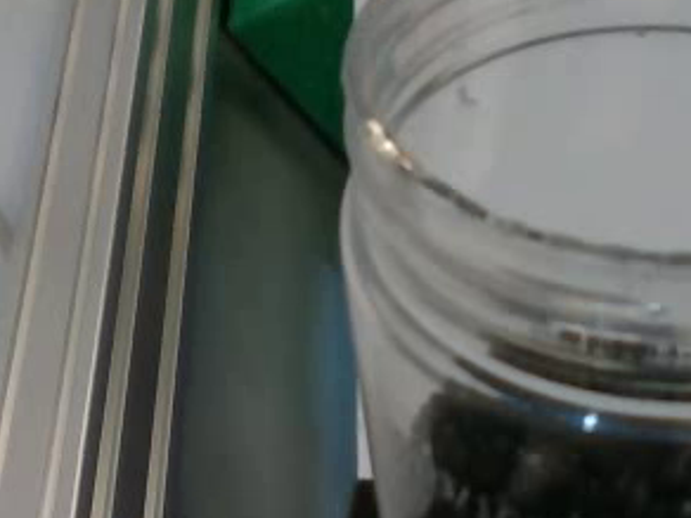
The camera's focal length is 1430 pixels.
- camera depth of the point at column 8, row 268: 64 cm
- the point at column 282, row 462 distance from lens: 80 cm
- front-most of the point at column 138, row 214, the point at column 5, row 74: the point at column 138, row 214
- the point at column 185, row 329 z distance from camera: 61 cm
